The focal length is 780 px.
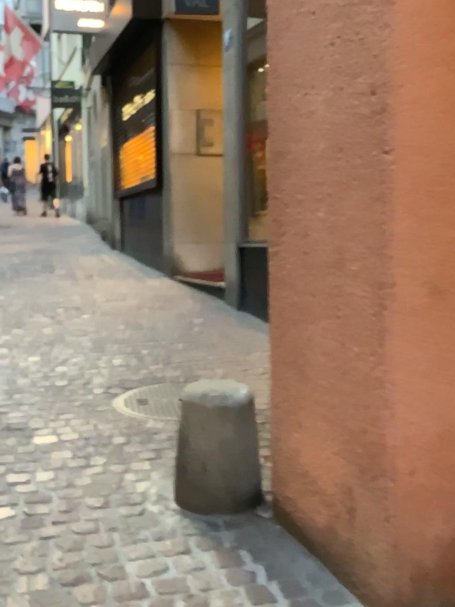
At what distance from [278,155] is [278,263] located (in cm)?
36

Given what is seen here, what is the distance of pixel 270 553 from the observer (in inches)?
99.5

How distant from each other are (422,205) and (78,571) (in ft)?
4.85

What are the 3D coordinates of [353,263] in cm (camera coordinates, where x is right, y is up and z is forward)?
(35, 11, 218)

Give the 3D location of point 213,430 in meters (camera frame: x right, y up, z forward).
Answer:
(-0.05, -0.45, 2.78)

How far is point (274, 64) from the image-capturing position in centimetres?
255

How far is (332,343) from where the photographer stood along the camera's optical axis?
7.78ft

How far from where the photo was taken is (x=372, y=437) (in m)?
2.16

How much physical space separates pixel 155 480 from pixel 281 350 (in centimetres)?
89

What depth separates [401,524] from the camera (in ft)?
7.12

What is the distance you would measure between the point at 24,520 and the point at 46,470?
1.48 ft

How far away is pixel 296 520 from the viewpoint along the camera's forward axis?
2.55 m

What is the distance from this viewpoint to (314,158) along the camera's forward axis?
2384mm

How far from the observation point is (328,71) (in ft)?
7.55

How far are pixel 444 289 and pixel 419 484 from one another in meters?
0.54

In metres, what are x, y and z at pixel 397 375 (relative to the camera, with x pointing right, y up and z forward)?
(0.46, -0.19, 2.14)

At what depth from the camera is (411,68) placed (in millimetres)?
2055
